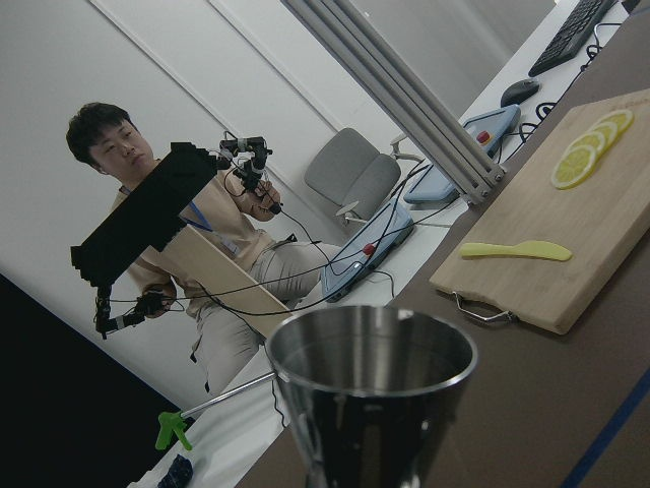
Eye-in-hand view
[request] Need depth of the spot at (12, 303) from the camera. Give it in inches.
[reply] around 85.2 in
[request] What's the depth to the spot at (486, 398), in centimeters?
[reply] around 43.4 cm
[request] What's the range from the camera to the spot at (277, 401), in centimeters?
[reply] around 102.2 cm
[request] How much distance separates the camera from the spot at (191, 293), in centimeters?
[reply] around 173.1 cm
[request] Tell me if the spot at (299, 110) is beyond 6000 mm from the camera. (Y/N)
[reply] N
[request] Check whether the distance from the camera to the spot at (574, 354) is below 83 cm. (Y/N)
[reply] Y
